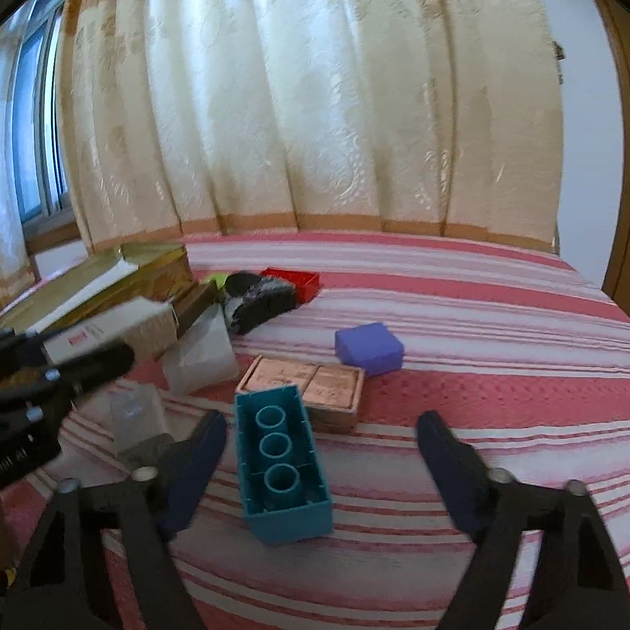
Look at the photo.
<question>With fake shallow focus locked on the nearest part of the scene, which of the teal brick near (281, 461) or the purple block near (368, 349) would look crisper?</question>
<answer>the teal brick</answer>
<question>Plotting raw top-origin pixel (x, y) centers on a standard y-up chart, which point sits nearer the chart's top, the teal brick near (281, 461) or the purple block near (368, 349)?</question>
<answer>the teal brick</answer>
